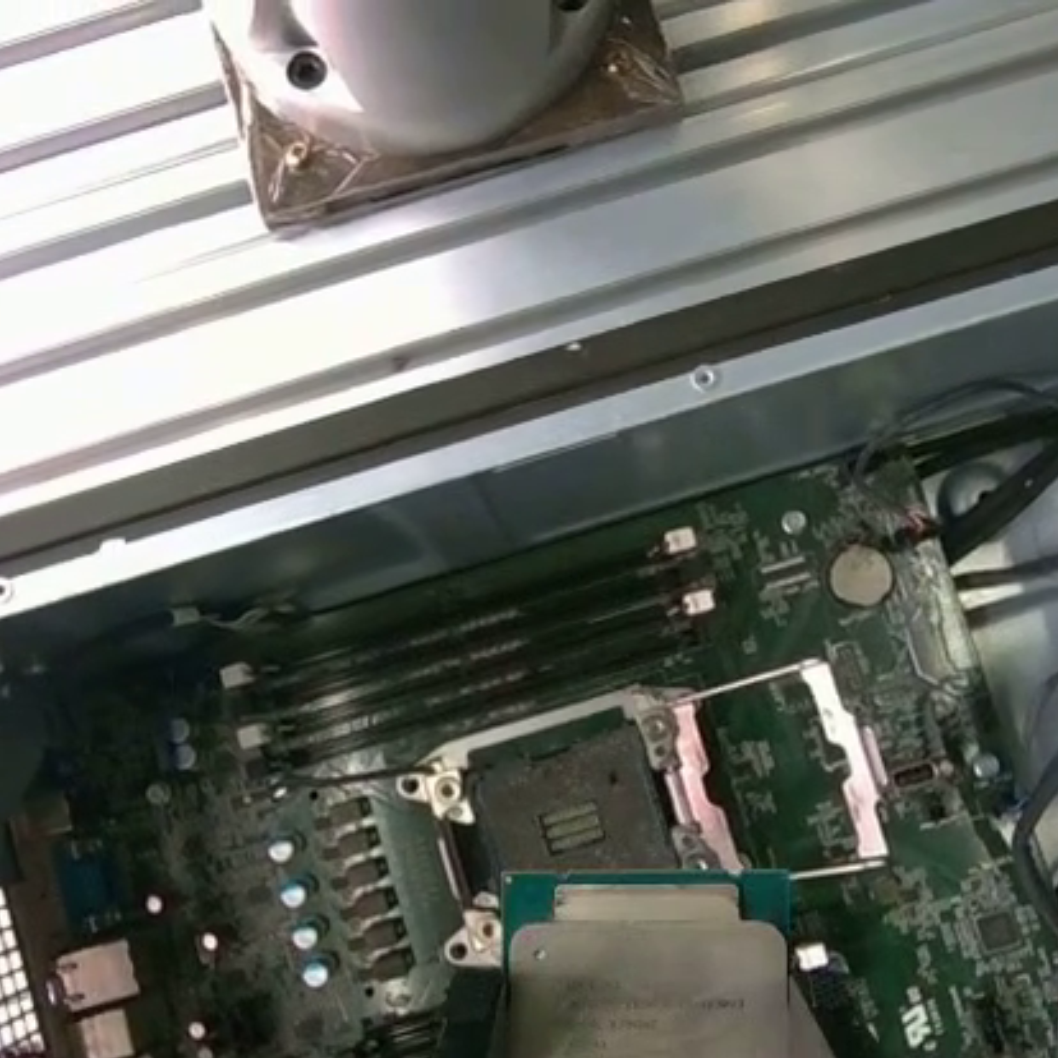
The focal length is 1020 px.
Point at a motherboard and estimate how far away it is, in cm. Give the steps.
Position in the image: (727, 683)
Endpoints: (62, 993), (1008, 773)
Apparent size = √((1008 - 62)² + (993 - 773)²) = 971 px
Actual size ≈ 30.2 cm
Depth = focal length × actual size / apparent size = 1020 × 30.2 / 971 = 31.7 cm
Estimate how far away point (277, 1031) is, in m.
0.328
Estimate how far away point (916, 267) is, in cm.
19.0
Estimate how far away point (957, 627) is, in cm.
33.4
